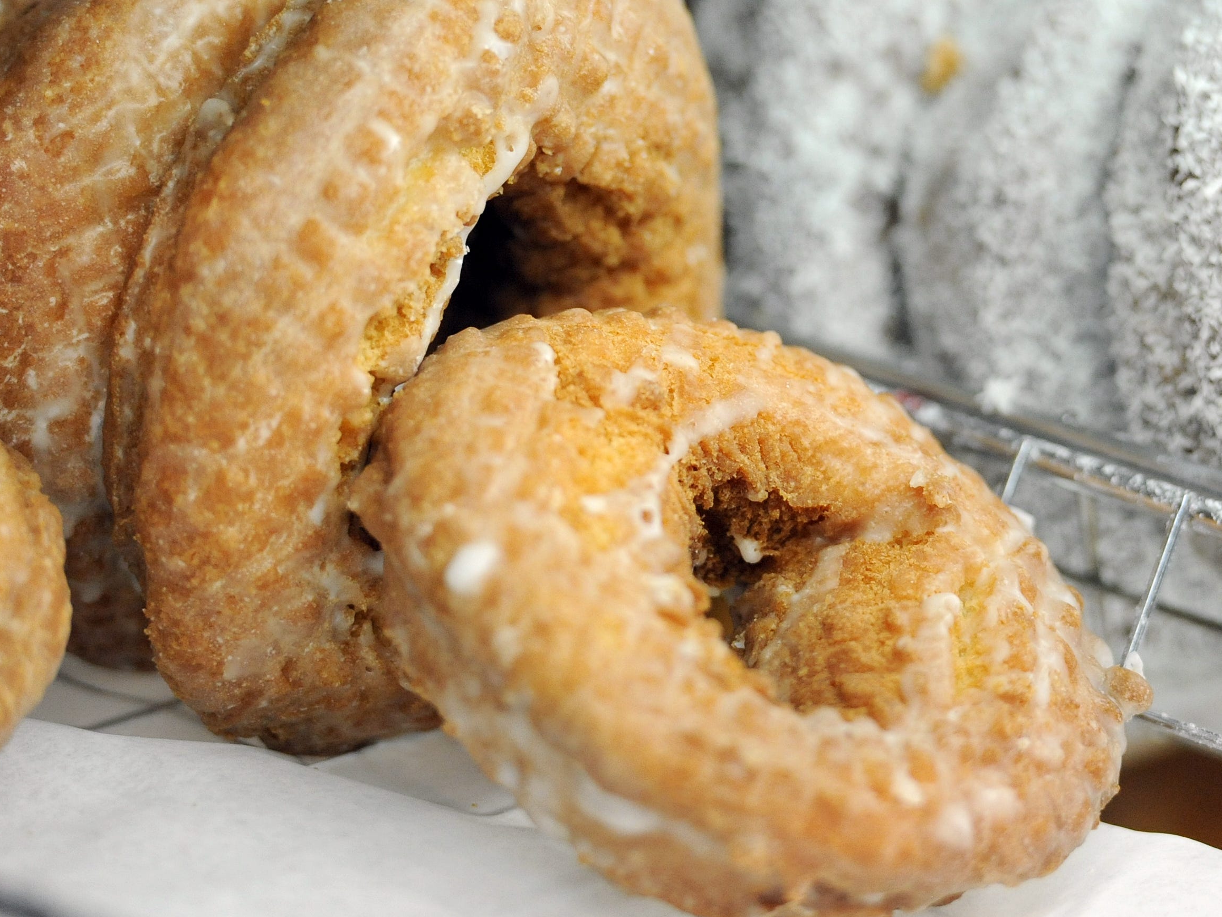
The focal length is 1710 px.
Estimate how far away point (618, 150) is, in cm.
20.8
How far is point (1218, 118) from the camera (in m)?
0.231
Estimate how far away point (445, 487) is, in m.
0.169
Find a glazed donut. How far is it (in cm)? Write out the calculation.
Position in the image: (830, 626)
Endpoints: (387, 419), (1091, 826)
Span in the image = √((1091 − 387)² + (826 − 419)²) = 813 px
Real span ≈ 8.3 cm
Distance from the camera = focal length × real span ÷ span in the image = 1710 × 8.3 ÷ 813 = 17.5 cm
